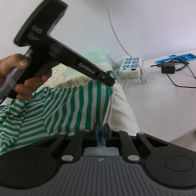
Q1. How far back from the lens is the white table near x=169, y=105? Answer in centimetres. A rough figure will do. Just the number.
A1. 30

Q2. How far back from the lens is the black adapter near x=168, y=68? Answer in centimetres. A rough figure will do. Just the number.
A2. 41

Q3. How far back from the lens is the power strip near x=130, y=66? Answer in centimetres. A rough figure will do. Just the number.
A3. 50

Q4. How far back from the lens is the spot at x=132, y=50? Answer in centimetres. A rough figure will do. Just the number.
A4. 56

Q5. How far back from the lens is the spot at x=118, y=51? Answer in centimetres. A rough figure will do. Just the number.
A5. 56

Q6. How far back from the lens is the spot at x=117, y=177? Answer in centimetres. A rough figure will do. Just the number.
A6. 4

